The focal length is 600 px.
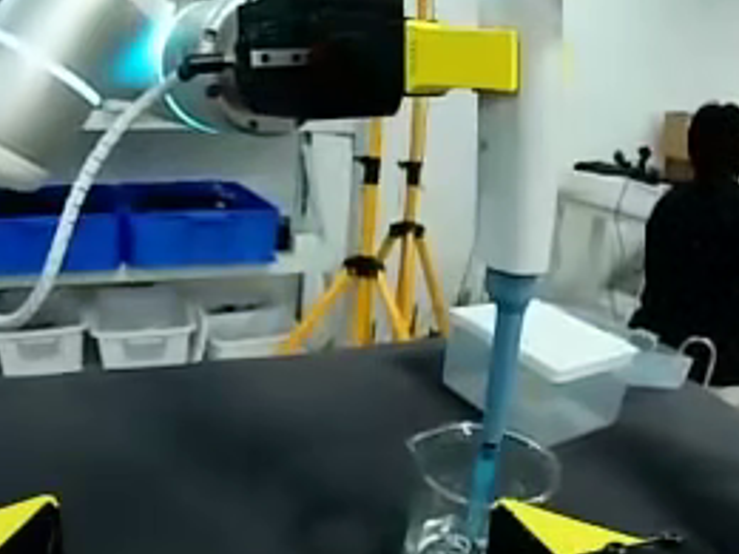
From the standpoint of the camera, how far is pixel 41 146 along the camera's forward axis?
0.321 m

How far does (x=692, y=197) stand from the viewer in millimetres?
1369

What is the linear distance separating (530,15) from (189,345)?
5.549ft

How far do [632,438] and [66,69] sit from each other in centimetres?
48.0

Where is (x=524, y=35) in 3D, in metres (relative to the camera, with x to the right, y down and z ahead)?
(0.054, -0.081, 0.188)

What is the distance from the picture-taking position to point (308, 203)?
218.9 centimetres

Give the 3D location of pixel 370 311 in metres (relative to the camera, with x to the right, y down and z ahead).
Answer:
(0.005, 0.102, 1.816)

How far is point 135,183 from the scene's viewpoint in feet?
6.508

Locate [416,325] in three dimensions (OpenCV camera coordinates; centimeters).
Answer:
(19.8, 20.0, 250.5)

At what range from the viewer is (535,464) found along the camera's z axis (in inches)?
9.97

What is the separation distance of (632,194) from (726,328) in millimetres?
918

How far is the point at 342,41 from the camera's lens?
0.248 meters

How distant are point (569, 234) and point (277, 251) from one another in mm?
1637

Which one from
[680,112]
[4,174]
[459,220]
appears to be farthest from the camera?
[680,112]

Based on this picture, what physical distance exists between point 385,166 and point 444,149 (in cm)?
30.6

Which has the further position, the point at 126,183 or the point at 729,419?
the point at 126,183

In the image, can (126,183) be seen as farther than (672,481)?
Yes

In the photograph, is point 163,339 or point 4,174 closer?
point 4,174

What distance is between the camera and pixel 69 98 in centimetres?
32.3

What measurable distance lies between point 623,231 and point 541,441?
1998 mm

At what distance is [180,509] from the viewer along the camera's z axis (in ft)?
1.012

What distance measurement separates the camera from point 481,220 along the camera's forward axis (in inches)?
8.83

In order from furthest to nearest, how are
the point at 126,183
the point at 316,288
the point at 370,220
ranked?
the point at 316,288 → the point at 126,183 → the point at 370,220
